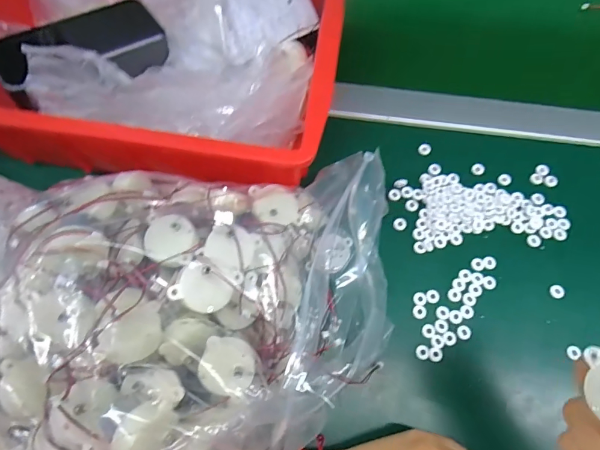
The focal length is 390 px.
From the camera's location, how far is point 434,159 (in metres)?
0.37

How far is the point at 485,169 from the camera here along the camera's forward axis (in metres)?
0.36

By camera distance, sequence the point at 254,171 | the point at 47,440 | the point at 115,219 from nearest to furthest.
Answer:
the point at 47,440
the point at 115,219
the point at 254,171

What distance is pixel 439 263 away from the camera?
13.04 inches

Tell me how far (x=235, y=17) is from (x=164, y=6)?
0.06 m

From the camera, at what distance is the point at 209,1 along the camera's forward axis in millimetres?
340

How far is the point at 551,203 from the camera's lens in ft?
1.16

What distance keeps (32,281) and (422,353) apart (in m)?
0.27

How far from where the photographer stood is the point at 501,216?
0.34 metres

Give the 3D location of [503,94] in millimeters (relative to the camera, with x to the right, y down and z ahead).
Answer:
(381, -244, 721)

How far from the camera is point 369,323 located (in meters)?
0.28

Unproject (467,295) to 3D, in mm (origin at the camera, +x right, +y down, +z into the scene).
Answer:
(140, 58, 321)

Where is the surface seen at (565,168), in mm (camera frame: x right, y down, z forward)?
(254, -54, 368)

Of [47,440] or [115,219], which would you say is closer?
[47,440]

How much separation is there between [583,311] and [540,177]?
0.12 meters

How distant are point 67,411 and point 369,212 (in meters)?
0.22

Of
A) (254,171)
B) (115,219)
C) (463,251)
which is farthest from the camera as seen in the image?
(463,251)

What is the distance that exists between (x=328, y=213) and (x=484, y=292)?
0.15 m

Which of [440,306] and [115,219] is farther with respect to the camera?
[440,306]

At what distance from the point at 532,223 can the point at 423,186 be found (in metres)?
0.10

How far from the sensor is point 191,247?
238 millimetres

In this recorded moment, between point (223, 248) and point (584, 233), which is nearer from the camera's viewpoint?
point (223, 248)

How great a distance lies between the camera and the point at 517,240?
341mm
